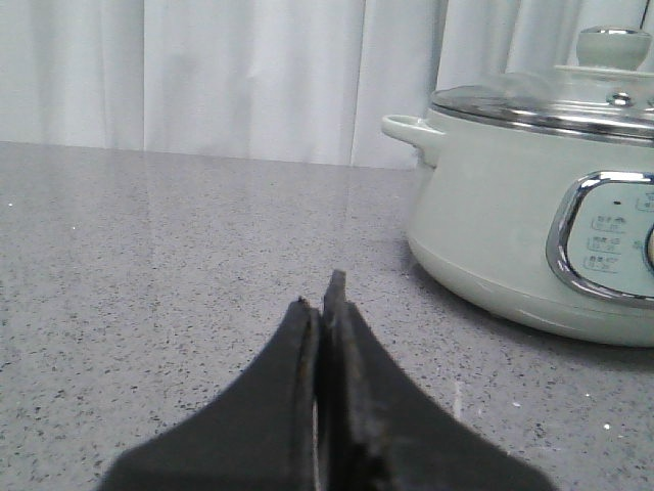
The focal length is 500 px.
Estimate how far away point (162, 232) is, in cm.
46.0
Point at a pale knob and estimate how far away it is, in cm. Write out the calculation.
Position in the image: (613, 46)
Edges: (612, 67), (615, 28)
Size in pixels = sqrt((615 - 612)^2 + (67 - 28)^2) = 39 px
Real size ≈ 2.6 cm
Distance = focal length * real size / size in pixels = 500 * 2.6 / 39 = 33.3 cm
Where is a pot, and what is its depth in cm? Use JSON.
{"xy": [531, 226], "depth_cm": 29.5}
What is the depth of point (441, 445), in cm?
6.3
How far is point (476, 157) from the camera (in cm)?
31.5
